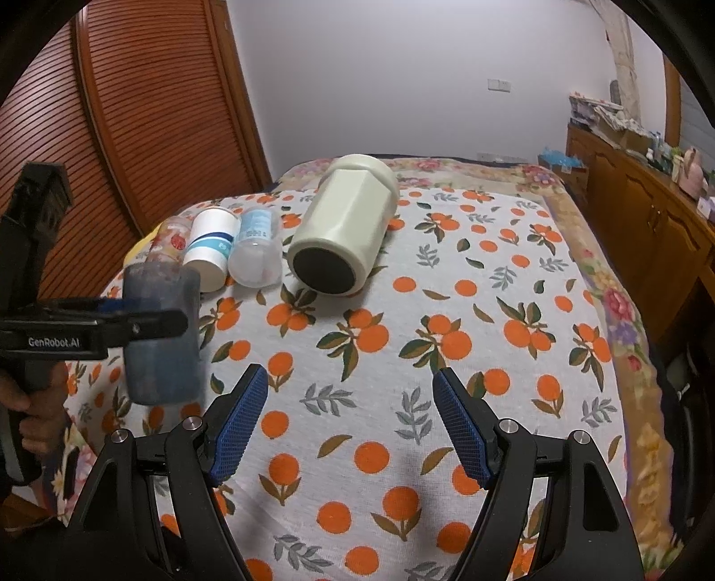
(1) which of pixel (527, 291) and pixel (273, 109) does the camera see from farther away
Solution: pixel (273, 109)
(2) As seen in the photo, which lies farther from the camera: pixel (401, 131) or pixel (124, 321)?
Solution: pixel (401, 131)
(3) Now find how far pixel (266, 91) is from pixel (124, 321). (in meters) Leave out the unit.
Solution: 2.42
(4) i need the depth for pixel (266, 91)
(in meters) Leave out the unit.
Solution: 1.74
